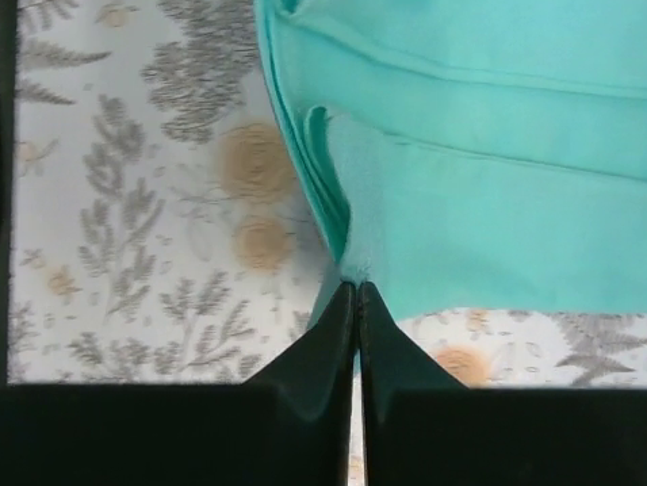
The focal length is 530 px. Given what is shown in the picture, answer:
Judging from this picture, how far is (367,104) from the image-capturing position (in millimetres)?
270

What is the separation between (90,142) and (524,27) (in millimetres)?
231

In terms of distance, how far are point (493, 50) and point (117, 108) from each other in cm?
19.4

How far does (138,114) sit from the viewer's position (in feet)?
0.838

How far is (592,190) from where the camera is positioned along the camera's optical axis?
30.4 cm

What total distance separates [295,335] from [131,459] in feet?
0.865

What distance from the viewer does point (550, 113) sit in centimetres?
29.2

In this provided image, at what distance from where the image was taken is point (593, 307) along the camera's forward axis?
0.324 meters

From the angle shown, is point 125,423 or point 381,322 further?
point 381,322

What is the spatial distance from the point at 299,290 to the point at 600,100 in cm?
20.5

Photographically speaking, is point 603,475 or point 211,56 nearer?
point 603,475

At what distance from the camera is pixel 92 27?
244mm

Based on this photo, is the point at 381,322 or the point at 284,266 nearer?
the point at 381,322

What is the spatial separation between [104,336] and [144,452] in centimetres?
26.4

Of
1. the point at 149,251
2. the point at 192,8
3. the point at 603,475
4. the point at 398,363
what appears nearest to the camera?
the point at 603,475

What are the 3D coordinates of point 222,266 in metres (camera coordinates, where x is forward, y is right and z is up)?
(0.278, -0.051, -0.012)

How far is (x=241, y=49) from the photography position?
0.843ft

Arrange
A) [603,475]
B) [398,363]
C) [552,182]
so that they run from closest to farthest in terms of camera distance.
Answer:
1. [603,475]
2. [398,363]
3. [552,182]

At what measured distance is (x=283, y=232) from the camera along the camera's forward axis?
0.280m

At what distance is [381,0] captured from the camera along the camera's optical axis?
0.258 m

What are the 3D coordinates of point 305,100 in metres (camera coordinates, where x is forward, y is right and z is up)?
(0.257, -0.009, 0.069)

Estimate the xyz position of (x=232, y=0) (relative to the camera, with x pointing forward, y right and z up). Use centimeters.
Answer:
(25.2, -4.3, 11.5)

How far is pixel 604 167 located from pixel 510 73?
0.084 m
